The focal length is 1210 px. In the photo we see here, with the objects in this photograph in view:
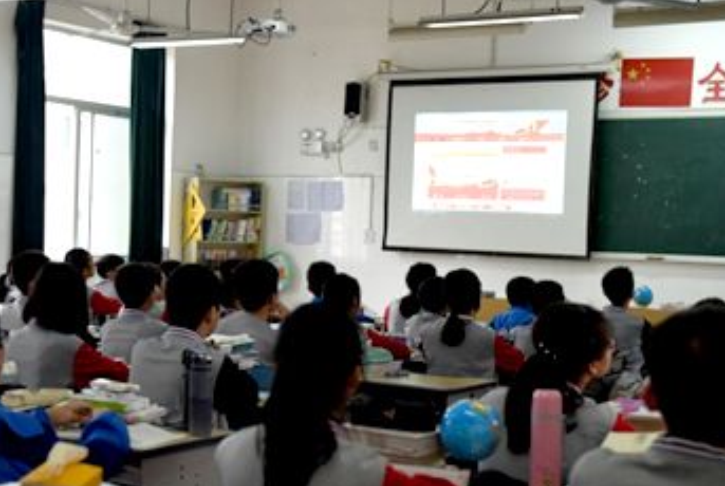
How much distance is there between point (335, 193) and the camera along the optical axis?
11.6 m

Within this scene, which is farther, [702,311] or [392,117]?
[392,117]

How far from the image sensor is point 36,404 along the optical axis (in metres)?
3.94

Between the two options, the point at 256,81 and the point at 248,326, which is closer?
the point at 248,326

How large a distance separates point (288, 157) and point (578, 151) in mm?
2983

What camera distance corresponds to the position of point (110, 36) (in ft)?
35.9

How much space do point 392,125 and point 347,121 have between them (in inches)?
20.2

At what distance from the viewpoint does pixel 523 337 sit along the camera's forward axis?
6.65m

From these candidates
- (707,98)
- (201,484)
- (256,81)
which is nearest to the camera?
(201,484)

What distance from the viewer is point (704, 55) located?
9.87m

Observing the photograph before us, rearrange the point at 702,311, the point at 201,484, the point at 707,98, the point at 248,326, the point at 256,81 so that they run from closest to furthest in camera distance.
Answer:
the point at 702,311 < the point at 201,484 < the point at 248,326 < the point at 707,98 < the point at 256,81

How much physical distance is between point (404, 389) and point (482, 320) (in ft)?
14.2

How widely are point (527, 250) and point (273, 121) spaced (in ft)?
9.73

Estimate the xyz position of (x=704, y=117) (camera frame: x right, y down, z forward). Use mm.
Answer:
(2711, -994, 9831)

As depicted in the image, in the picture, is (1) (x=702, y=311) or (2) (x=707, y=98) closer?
(1) (x=702, y=311)

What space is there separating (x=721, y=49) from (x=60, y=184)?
5.70 metres

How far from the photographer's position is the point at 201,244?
37.8 ft

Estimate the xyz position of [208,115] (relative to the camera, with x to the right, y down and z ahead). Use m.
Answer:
(-1.51, -1.25, 11.81)

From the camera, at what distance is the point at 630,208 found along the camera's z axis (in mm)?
10097

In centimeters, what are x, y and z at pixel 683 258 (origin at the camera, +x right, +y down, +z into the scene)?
(257, 13, 989)

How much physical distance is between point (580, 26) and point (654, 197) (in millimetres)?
1571

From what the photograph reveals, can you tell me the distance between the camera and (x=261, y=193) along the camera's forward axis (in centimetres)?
1195

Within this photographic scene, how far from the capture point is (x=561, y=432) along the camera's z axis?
119 inches
